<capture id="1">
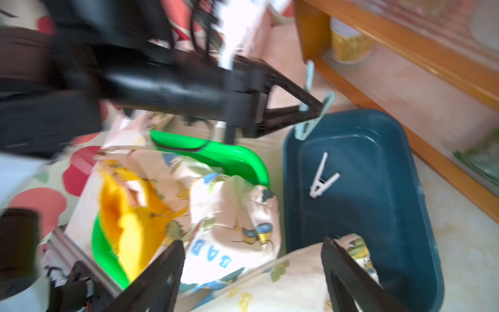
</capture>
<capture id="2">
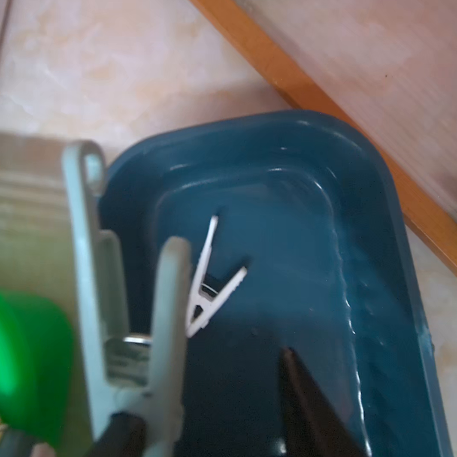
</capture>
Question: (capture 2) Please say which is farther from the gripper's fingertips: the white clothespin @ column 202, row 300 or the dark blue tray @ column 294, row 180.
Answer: the dark blue tray

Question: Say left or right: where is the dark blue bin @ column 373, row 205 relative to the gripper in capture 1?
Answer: right

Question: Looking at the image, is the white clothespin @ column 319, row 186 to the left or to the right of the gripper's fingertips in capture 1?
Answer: right

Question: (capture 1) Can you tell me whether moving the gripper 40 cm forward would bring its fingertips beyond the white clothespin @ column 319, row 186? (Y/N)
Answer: Y

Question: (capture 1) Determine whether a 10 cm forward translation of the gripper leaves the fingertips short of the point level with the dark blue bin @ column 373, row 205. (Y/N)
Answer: Y

